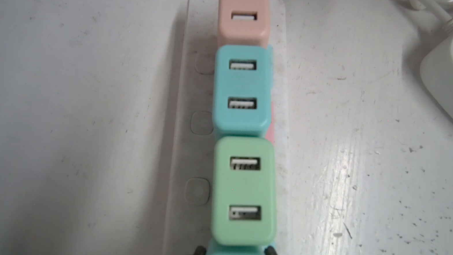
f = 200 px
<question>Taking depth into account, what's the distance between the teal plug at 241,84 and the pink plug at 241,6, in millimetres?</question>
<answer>~42 millimetres</answer>
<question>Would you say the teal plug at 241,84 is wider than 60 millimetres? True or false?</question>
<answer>false</answer>
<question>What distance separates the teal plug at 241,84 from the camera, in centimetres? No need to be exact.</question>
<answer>~9 centimetres</answer>
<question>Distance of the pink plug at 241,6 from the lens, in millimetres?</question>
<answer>~100 millimetres</answer>
